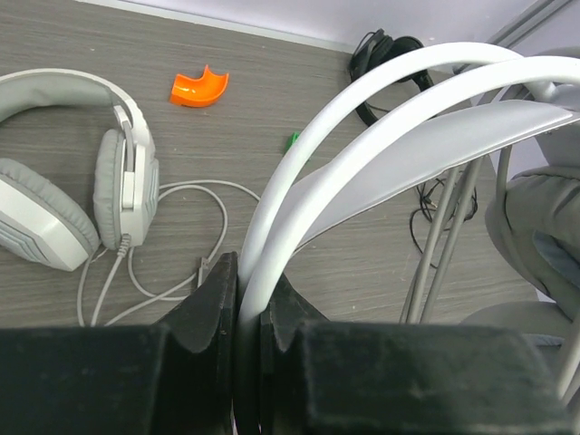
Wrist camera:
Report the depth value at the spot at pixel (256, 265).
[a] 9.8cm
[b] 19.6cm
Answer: [a]
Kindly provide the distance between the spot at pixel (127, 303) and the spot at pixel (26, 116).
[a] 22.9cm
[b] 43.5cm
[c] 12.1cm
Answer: [a]
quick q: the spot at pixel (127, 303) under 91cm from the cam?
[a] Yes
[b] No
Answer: [a]
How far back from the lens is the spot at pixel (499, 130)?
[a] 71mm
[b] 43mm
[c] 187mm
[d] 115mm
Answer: [d]
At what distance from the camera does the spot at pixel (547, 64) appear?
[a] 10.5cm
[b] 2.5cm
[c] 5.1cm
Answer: [a]
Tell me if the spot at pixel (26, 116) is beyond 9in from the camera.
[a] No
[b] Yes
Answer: [b]
